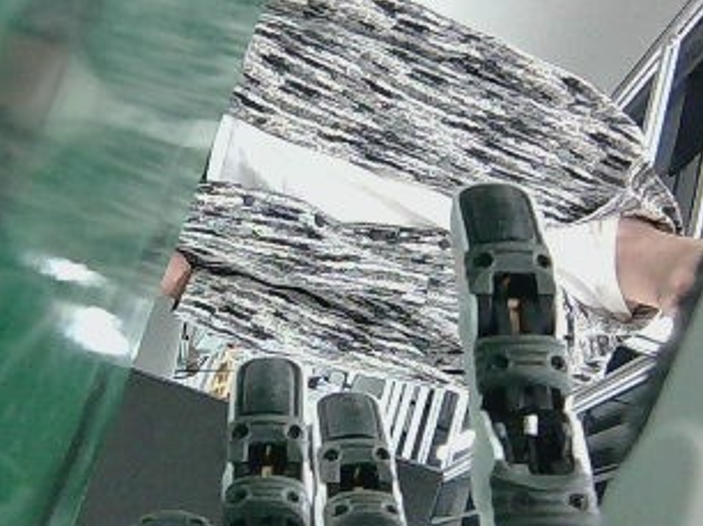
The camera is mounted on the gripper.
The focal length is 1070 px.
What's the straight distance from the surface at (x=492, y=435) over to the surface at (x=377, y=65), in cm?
127.8
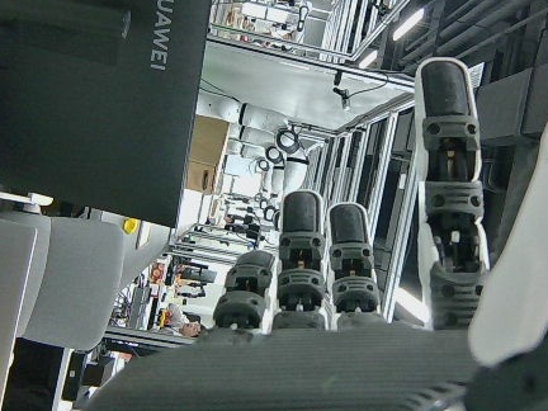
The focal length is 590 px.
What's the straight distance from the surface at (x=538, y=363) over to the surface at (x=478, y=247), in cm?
10.1
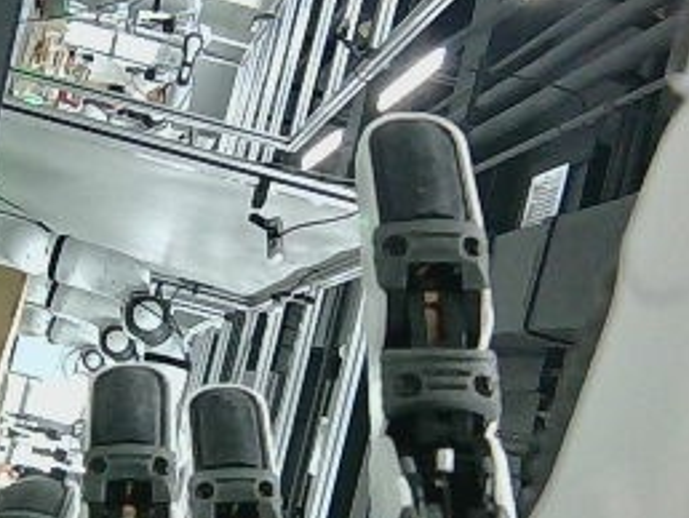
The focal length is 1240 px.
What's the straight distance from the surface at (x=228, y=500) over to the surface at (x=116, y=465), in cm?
2.6
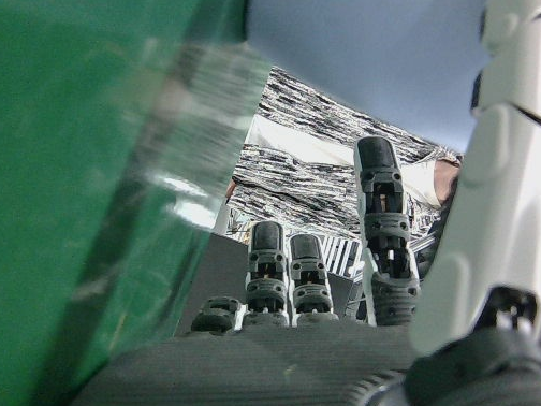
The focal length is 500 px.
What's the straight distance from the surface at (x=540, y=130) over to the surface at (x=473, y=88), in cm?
1.8
